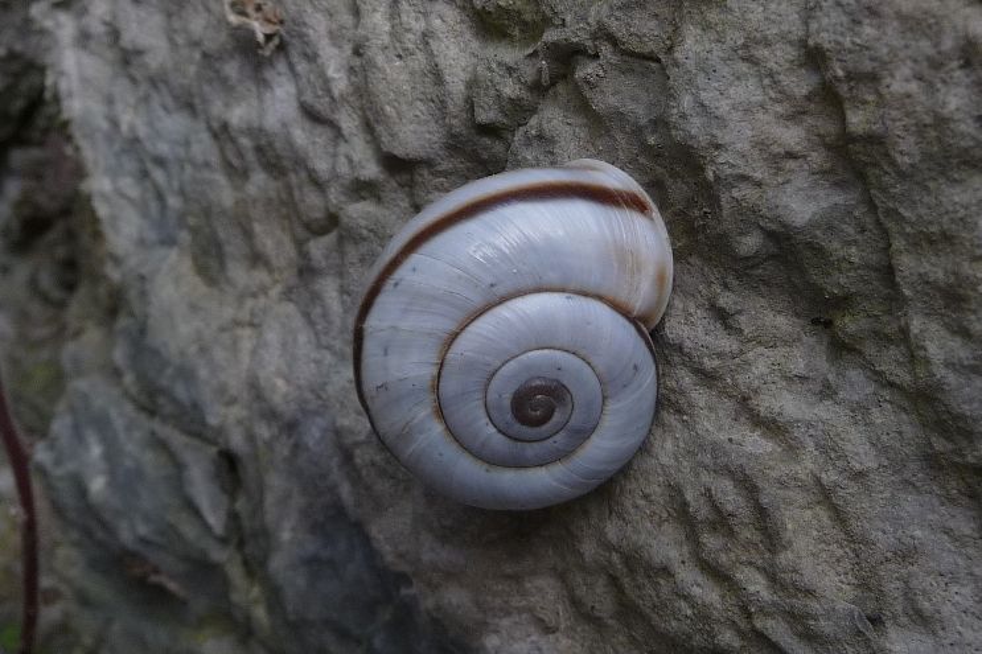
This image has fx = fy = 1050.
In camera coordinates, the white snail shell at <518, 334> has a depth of 6.2 cm.
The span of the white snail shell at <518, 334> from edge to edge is 2.2 cm.
